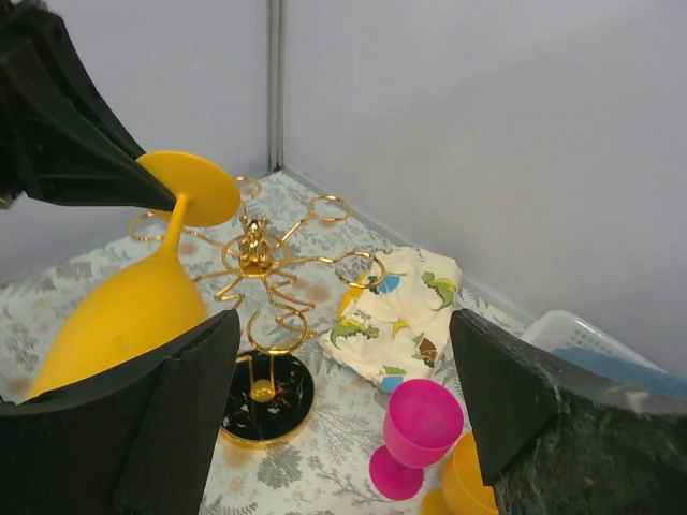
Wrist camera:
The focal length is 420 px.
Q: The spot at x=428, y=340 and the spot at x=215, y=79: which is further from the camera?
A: the spot at x=215, y=79
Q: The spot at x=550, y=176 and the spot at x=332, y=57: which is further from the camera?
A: the spot at x=332, y=57
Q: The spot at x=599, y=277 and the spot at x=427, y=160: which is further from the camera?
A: the spot at x=427, y=160
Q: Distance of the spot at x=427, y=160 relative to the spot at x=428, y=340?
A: roughly 34.7 centimetres
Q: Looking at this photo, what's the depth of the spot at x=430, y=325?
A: roughly 71.1 centimetres
